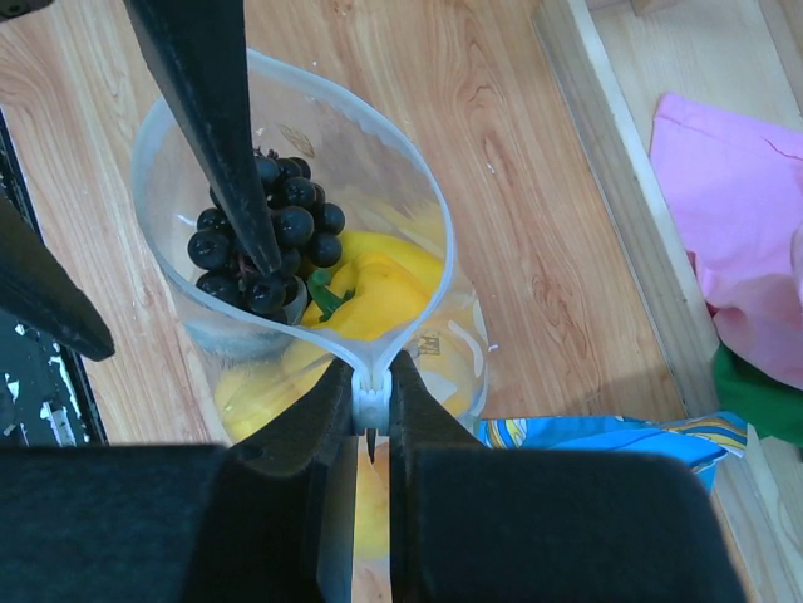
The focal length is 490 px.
Can you see if the blue patterned cloth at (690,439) is left of the fingertips?
=> No.
Question for the scene: gripper goes 10 cm ahead in its facing direction — is the blue patterned cloth still beyond it?
=> No.
